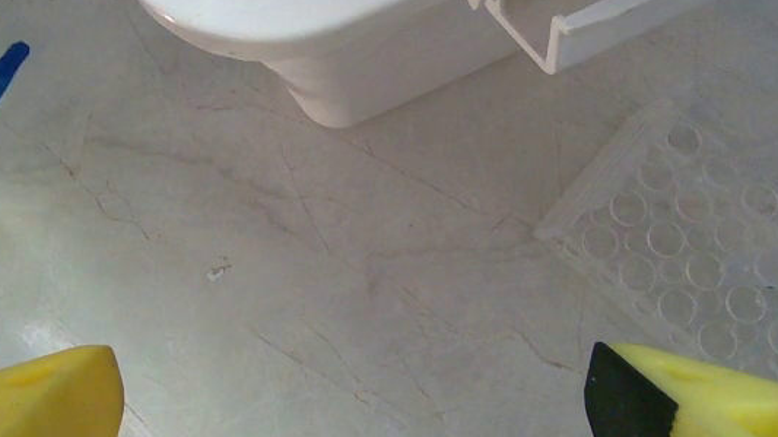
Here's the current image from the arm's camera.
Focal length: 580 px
how much left or right till im lined up with the well plate seen at x=688, y=246
(A) right 13.8 centimeters (B) left 13.8 centimeters
Answer: A
what's the forward distance to the well plate seen at x=688, y=246 from the fingertips along the tool axis
(A) 12.5 centimeters (B) 22.8 centimeters (C) 41.5 centimeters
Answer: A
